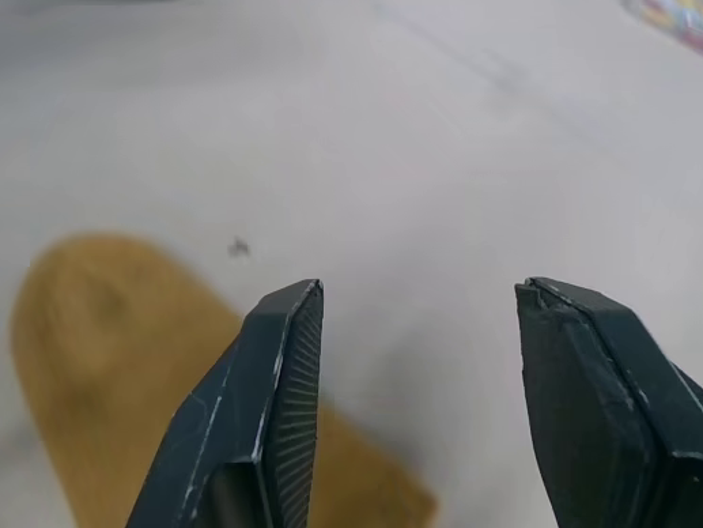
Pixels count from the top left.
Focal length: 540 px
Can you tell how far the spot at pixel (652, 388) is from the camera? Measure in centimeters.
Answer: 6.1
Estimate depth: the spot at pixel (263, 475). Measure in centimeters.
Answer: 6.0
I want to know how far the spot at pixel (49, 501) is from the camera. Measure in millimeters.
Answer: 147
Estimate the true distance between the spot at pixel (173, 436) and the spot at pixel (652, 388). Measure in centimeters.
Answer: 5.6
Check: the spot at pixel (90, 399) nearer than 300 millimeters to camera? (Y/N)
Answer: Y.
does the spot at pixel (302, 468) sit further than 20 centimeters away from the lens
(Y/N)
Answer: N.
